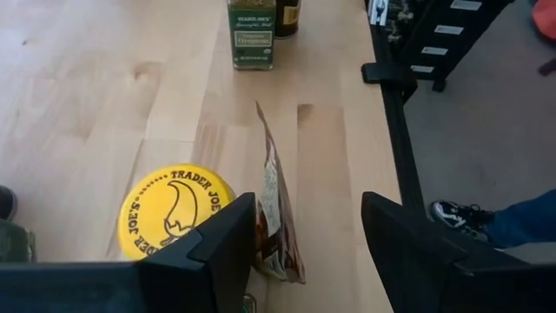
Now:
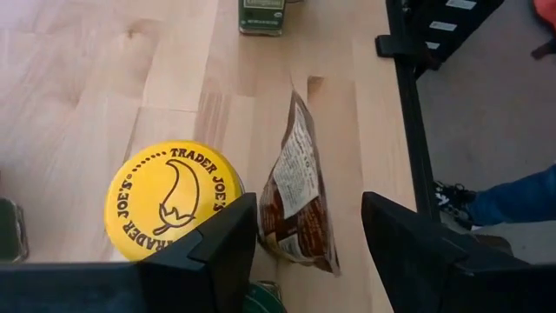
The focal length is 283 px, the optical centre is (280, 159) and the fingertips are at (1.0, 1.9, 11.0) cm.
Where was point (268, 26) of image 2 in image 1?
[259, 61]
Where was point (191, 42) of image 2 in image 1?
[190, 79]
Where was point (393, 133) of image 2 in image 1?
[381, 154]
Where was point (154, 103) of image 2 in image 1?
[155, 135]
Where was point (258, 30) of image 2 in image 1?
[251, 66]
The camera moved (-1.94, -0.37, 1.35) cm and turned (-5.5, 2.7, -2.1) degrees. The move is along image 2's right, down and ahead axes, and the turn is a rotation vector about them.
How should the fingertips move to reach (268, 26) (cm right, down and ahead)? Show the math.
In image 1: (259, 61)
Lens distortion: small
With the camera's turn undone = (259, 61) rotated by (5.5, -2.7, 2.1) degrees = (249, 28)
Shift in x = 249 - 268 = -19 px
Pixels from centre = 249 - 280 = -31 px
Depth = (focal length · move right - pixels from centre · move ahead) / shift = (283 · (-1.94) - (-31) · 1.35) / (-19) = (-549.02 - (-41.85)) / (-19) = -507.17 / (-19) = 26.7 cm
Right of the camera = (x - centre x) · depth / focal length = (268 - 280) · 26.7 / 283 = -1.1 cm
Down from the camera = (y - centre y) · depth / focal length = (26 - 159) · 26.7 / 283 = -12.5 cm
Offset = (right, down, depth) - fingertips = (-1.1, -12.5, 26.7) - (1.0, 1.9, 11.0) = (-2.1, -14.4, 15.7) cm
Between the fingers? no
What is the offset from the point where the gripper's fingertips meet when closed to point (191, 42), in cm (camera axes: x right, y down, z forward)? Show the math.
In image 1: (190, 79)
Lens distortion: small
With the camera's turn undone = (190, 79) rotated by (5.5, -2.7, 2.1) degrees = (175, 43)
Shift in x = 175 - 191 = -16 px
Pixels from centre = 175 - 280 = -105 px
Depth = (focal length · move right - pixels from centre · move ahead) / shift = (283 · (-1.94) - (-105) · 1.35) / (-16) = (-549.02 - (-141.75)) / (-16) = -407.27 / (-16) = 25.5 cm
Right of the camera = (x - centre x) · depth / focal length = (191 - 280) · 25.5 / 283 = -8.0 cm
Down from the camera = (y - centre y) · depth / focal length = (42 - 159) · 25.5 / 283 = -10.5 cm
Offset = (right, down, depth) - fingertips = (-8.0, -10.5, 25.5) - (1.0, 1.9, 11.0) = (-9.0, -12.4, 14.5) cm
Between the fingers? no
